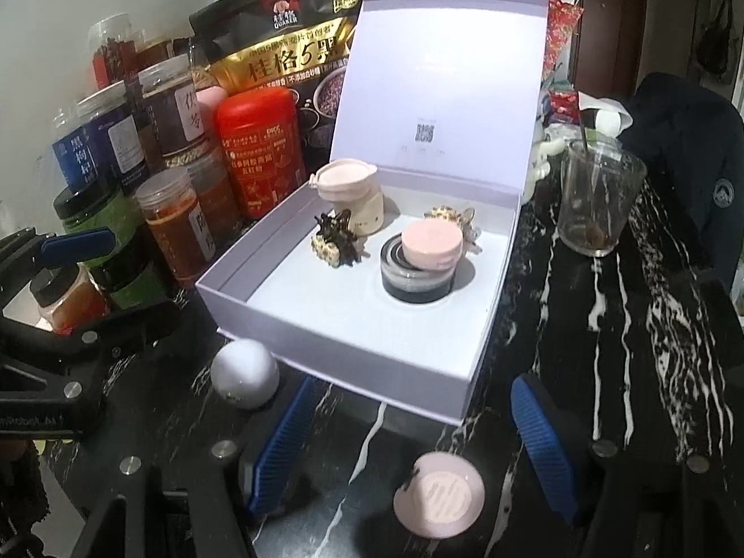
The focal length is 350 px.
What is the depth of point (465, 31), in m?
0.300
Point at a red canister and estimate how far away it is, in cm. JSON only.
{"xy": [257, 122], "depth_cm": 32.0}
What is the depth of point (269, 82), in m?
0.372
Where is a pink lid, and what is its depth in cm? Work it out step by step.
Pixel: (433, 243)
Opposite edges: (402, 244), (462, 244)
Size in pixels = 462 - 402 = 60 px
Physical size ≈ 4.8 cm
Distance = focal length · physical size / size in pixels = 350 · 4.8 / 60 = 28.0 cm
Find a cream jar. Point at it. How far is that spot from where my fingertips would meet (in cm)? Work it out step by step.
Where the fingertips would meet: pixel (416, 381), depth ≈ 12.9 cm
Cream jar: pixel (348, 184), depth ≈ 31.3 cm
Ahead = object depth - fingertip depth = 31.3 - 12.9 = 18.4 cm
Right of the fingertips ≈ -6.2 cm
Down from the fingertips ≈ -13.2 cm
Total distance = √(ahead² + right² + down²) = √(18.4² + (-6.2)² + (-13.2)²) = 23.5 cm
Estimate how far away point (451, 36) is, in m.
0.306
